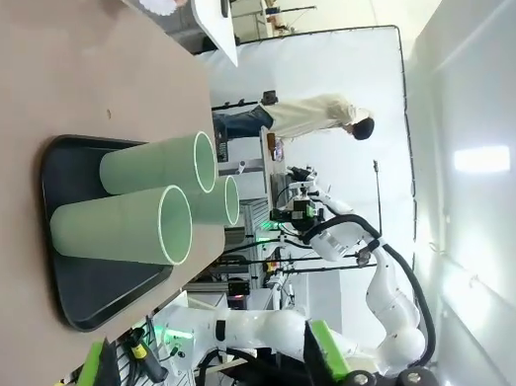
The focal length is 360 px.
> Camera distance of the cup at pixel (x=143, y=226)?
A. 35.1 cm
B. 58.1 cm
A.
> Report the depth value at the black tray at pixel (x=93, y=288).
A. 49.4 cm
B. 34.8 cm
A.
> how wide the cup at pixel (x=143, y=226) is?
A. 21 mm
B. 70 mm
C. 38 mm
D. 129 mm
B.
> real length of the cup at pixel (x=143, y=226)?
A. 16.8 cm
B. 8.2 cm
A.
